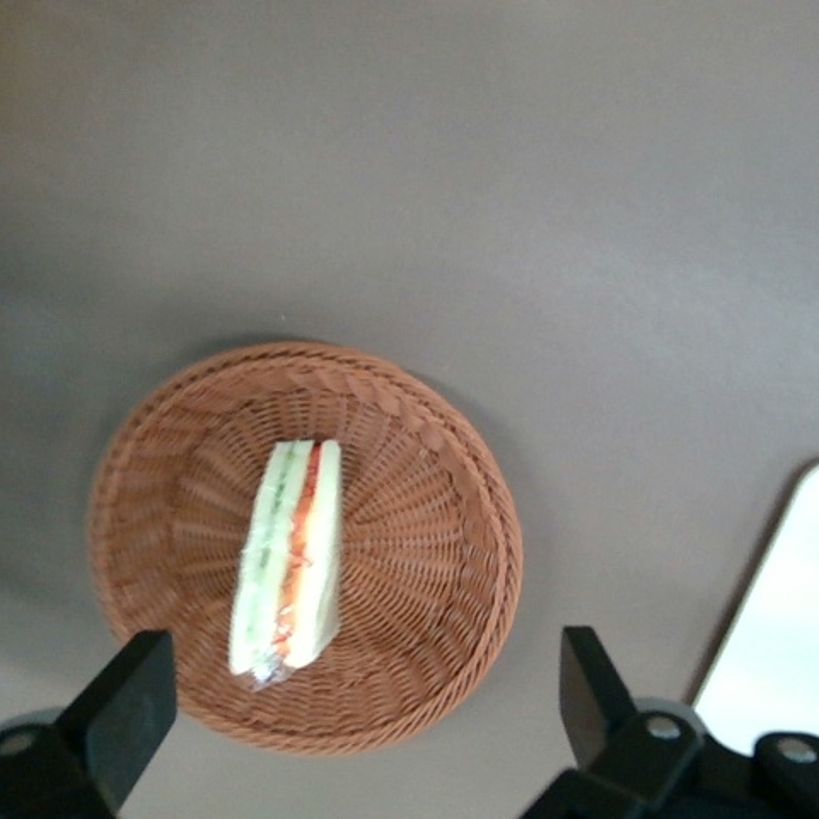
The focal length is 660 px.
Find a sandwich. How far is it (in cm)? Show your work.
Position in the image: (289, 557)
Endpoints: (282, 678), (289, 443)
Span in the image = √((289 − 282)² + (678 − 443)²) = 235 px
Real span ≈ 14.9 cm
Distance = focal length × real span ÷ span in the image = 660 × 14.9 ÷ 235 = 41.8 cm
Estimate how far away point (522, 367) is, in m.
0.46
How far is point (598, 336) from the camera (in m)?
0.46
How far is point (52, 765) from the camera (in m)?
0.10
